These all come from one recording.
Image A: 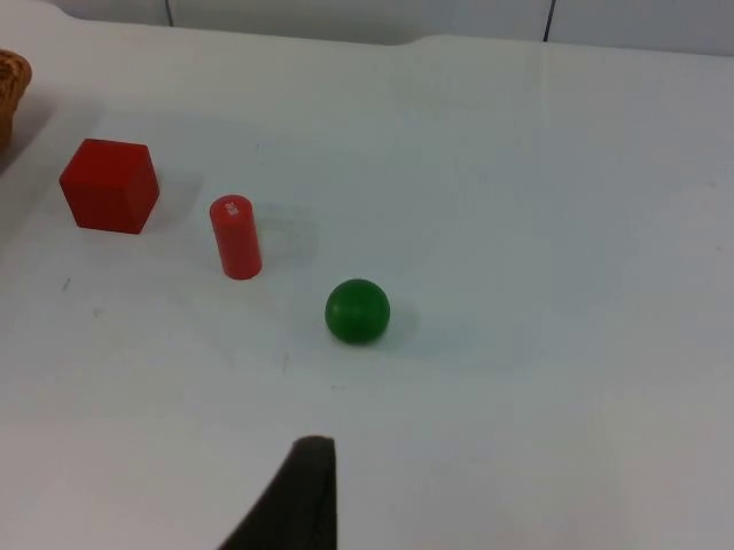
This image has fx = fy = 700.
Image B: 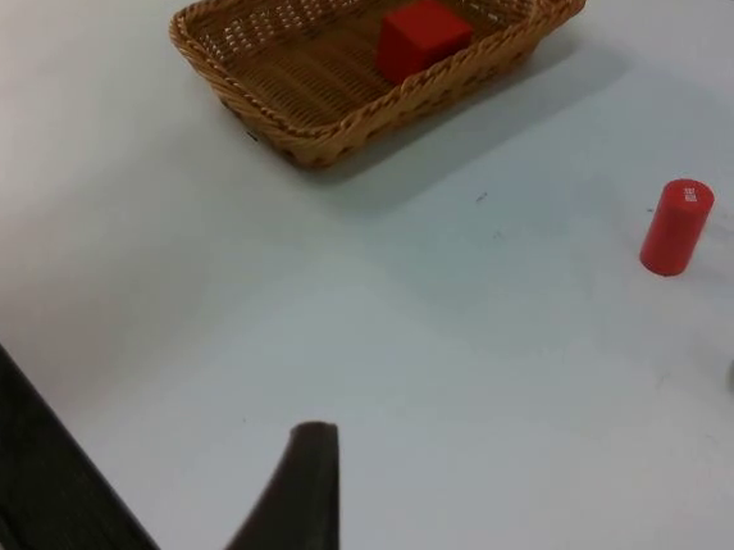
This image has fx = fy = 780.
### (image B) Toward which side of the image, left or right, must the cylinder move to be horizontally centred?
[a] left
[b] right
[a] left

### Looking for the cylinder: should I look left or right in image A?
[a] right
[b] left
[b] left

